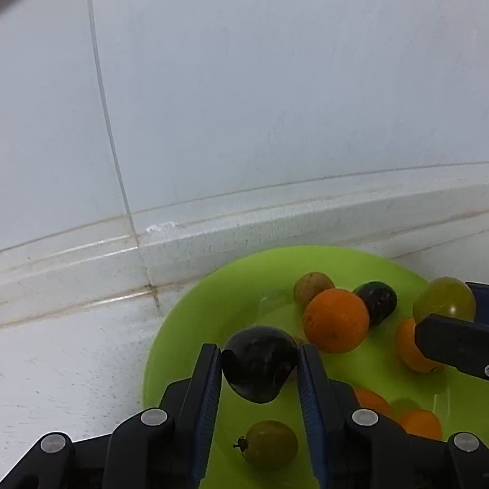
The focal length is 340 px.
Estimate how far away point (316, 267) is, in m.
0.253
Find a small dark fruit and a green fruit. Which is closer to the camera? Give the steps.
Small dark fruit: pixel (380, 300), depth ≈ 21.3 cm
Green fruit: pixel (269, 444), depth ≈ 14.8 cm
Depths: 14.8 < 21.3
Answer: green fruit
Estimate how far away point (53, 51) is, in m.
0.133
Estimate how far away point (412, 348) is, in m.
0.186
